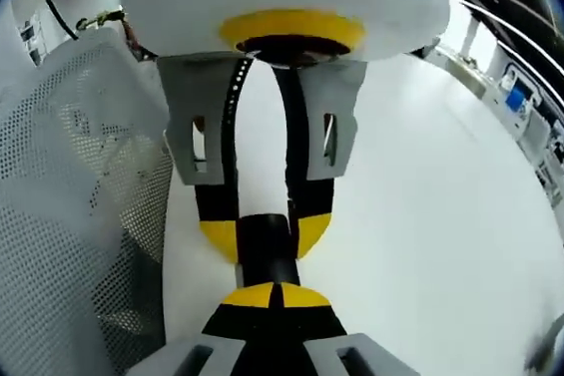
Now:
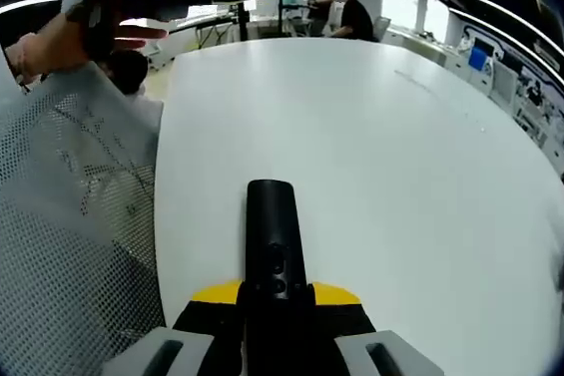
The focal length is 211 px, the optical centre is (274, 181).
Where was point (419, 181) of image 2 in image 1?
[441, 248]
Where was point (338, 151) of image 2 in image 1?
[373, 199]
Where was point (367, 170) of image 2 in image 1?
[396, 228]
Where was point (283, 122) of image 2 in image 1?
hidden
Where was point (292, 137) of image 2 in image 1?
hidden
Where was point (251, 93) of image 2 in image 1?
hidden
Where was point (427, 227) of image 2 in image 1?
[432, 301]
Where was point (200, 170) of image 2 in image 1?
hidden
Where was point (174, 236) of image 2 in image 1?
[184, 266]
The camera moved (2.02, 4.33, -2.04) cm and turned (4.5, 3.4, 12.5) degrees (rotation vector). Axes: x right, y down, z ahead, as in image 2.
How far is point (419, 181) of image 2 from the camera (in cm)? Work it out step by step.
Match in image 1: (441, 248)
Lens distortion: too large to triangulate
Depth by eye ≈ 18.0 cm
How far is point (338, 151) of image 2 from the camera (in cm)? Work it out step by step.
Match in image 1: (373, 199)
Lens distortion: too large to triangulate
Depth by eye ≈ 20.9 cm
